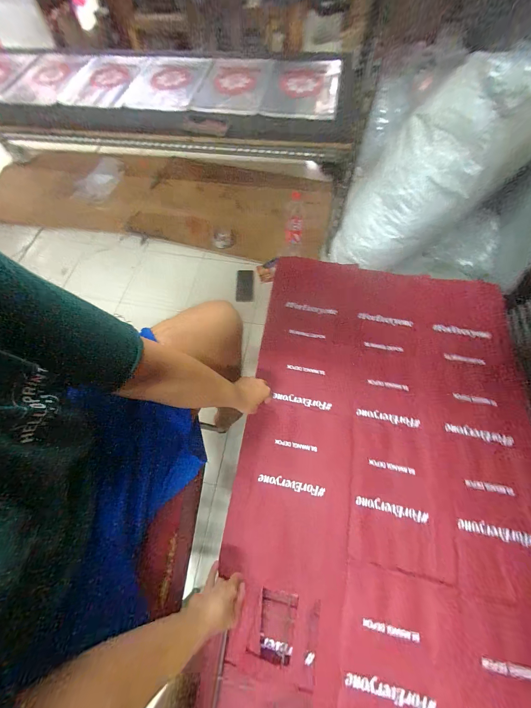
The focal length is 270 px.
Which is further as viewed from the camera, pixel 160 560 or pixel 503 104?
pixel 503 104

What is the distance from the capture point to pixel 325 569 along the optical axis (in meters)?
0.589

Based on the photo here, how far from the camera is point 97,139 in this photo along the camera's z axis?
0.829 m

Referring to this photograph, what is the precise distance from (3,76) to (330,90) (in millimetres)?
1474

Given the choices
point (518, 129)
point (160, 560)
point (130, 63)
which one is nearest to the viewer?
point (160, 560)

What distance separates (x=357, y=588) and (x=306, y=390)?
389mm

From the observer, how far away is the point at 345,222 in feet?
3.459

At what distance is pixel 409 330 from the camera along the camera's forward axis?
750mm

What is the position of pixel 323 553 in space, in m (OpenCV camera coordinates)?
(0.115, 0.402, 0.596)

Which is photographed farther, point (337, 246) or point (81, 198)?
point (81, 198)

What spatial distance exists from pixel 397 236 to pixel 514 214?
1.508ft

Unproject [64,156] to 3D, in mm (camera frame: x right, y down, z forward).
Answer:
(-1078, -1066, 1275)

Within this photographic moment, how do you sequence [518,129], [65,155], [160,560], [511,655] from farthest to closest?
[65,155] → [518,129] → [511,655] → [160,560]

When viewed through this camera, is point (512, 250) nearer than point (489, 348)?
No

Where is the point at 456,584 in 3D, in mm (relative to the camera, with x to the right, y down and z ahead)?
(362, 432, 574)

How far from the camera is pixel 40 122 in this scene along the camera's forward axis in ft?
2.691

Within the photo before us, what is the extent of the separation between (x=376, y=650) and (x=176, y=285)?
4.276ft

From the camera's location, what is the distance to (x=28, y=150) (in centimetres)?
134.0

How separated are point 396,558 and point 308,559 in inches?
6.82

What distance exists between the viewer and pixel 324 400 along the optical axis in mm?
691

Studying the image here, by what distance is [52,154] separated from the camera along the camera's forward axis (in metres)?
1.269

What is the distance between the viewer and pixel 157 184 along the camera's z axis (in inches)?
48.98

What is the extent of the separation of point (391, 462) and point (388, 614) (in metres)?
0.262
